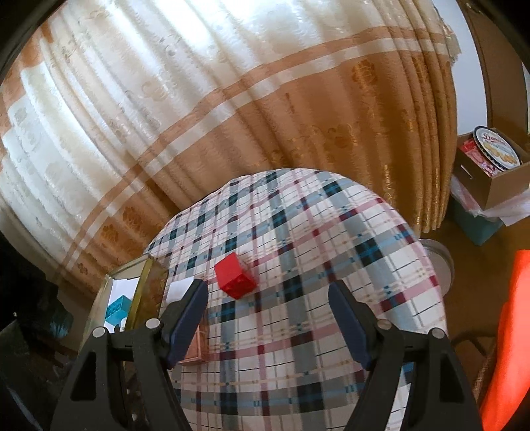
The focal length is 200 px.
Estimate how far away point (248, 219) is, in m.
0.31
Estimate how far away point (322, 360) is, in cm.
13.1
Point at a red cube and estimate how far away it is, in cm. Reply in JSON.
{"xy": [235, 275], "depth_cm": 20.8}
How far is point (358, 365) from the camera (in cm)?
11.3
